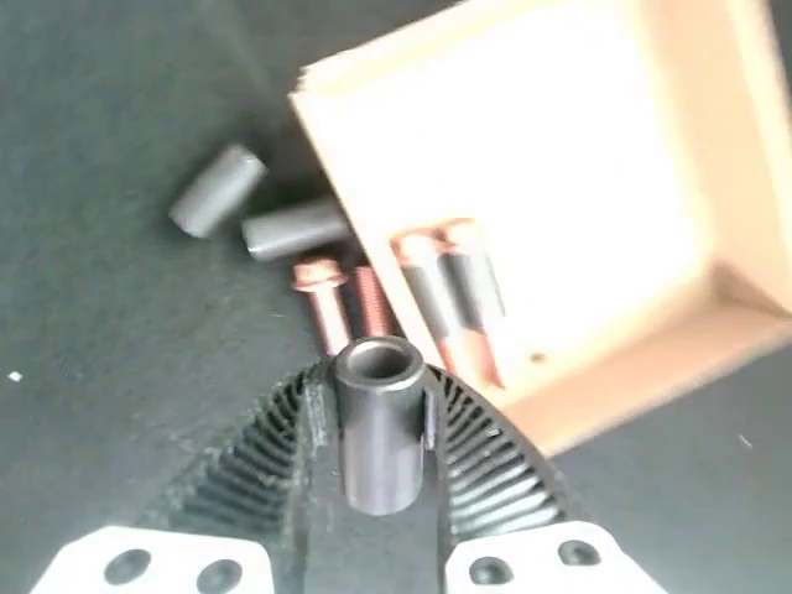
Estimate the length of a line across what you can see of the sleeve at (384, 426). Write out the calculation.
Physical size ≈ 4.1 cm
Edge pixels: (378, 338), (391, 512)
Size in pixels = √((391 − 378)² + (512 − 338)²) = 174 px
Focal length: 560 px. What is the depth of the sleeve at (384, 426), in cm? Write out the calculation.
Depth = focal length × physical size ÷ size in pixels = 560 × 4.1 ÷ 174 = 13.2 cm
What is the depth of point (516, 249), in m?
0.25
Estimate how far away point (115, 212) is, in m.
0.21
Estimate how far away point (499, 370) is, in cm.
25.8
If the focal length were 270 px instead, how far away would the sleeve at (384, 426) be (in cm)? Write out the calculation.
Depth = focal length × physical size ÷ size in pixels = 270 × 4.1 ÷ 174 = 6.4 cm
